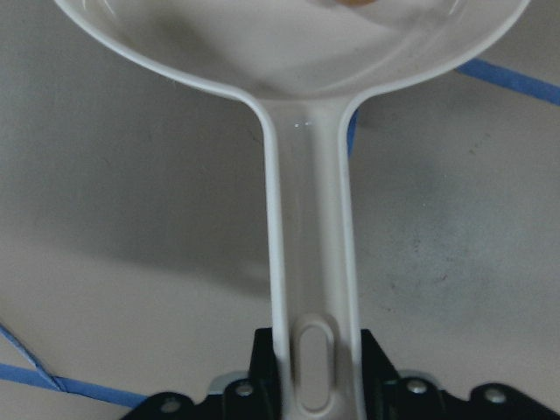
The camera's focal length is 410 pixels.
Prompt: distance from camera to the spot at pixel column 533, row 169?
Response: About 23.5 centimetres

Prompt: Verify: the spot at pixel column 122, row 37 has smaller depth from the camera than the spot at pixel column 235, row 404.
Response: No

Prompt: For this image, determine the depth of the spot at pixel column 84, row 32.
Response: About 20.9 centimetres

Prompt: Any idea how far the spot at pixel column 533, row 169 is from the spot at pixel column 446, row 103?
Response: About 6.5 centimetres

Prompt: Need depth of the spot at pixel column 241, row 346 from the camera.
Response: About 24.0 centimetres

